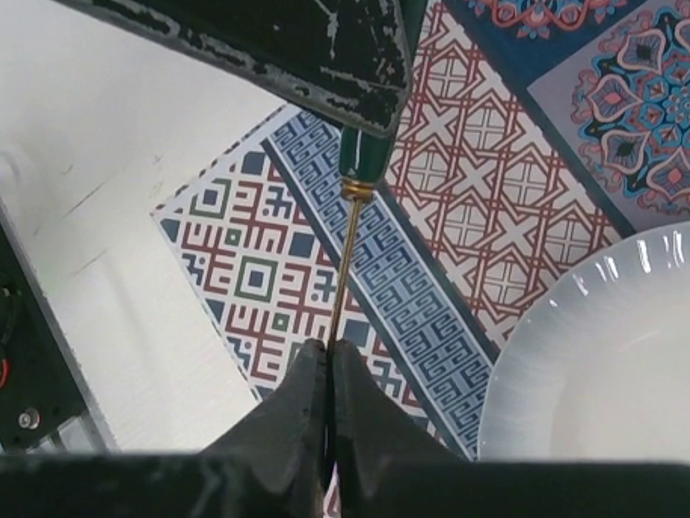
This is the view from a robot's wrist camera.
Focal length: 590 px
What's the depth of the surface at (659, 239) in this frame? Measure in m. Just the number.
0.258
How much extra distance from the camera does the surface at (11, 53) have compared with the surface at (437, 331)? Measure in m. Just the number.
0.118
Estimate the camera's range to the surface at (95, 407). Measure in m. Just the number.
0.385
Distance between the surface at (21, 302) and the surface at (437, 333) please
Measure in m. Just the number.
0.287
